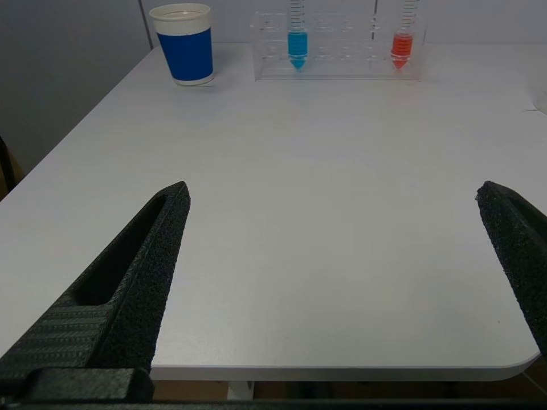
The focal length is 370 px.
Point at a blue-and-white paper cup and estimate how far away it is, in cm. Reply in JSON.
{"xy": [181, 20], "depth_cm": 45.6}
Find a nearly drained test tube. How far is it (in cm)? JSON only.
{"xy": [298, 32], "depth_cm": 50.6}
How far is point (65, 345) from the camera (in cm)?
6.4
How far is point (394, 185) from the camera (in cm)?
34.1
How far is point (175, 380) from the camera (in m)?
0.220
